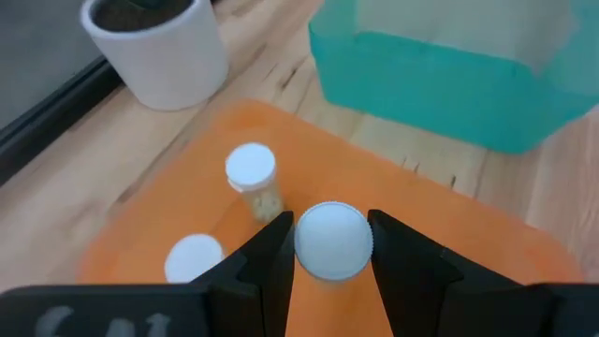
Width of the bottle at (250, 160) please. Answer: Approximately 0.022 meters
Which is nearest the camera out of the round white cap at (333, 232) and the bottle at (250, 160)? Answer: The round white cap
